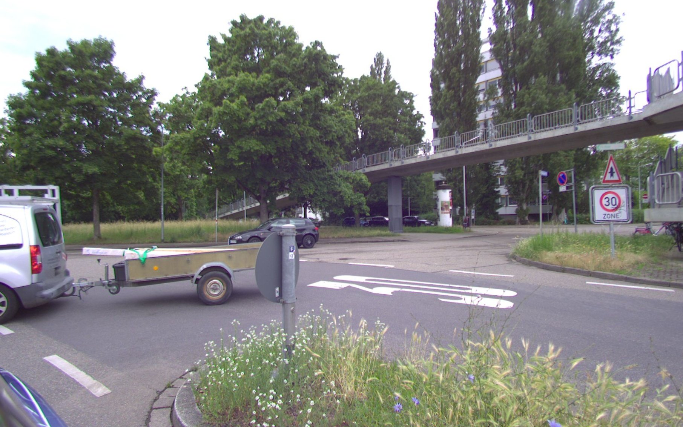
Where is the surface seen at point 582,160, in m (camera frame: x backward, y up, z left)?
(-42.80, 5.77, -26.96)

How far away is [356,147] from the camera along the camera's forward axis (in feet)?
119

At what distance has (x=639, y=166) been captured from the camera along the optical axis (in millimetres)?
68254

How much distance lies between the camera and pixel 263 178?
73.0 ft

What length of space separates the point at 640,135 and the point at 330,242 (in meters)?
16.7

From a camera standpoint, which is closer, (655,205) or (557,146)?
(655,205)

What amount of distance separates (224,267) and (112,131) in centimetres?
2543

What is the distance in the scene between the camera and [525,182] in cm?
4334

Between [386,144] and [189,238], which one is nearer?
[189,238]

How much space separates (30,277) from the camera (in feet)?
17.2

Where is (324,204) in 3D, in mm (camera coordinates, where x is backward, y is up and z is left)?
(-24099, 550, 1116)

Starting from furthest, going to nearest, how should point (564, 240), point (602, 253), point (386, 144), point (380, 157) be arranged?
point (386, 144), point (380, 157), point (564, 240), point (602, 253)

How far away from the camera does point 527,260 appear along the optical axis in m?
11.8

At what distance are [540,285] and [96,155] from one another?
78.2ft

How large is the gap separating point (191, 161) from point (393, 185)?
50.1 ft

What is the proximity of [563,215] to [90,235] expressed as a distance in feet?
160

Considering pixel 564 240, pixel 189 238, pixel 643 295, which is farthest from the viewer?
pixel 189 238

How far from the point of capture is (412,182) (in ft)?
130

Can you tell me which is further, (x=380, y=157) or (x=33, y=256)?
(x=380, y=157)

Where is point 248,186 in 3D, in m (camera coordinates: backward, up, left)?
(-24.60, 1.69, 6.13)

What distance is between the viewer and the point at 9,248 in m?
5.21

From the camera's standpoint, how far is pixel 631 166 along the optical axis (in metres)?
69.2

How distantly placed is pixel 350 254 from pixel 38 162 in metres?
17.9
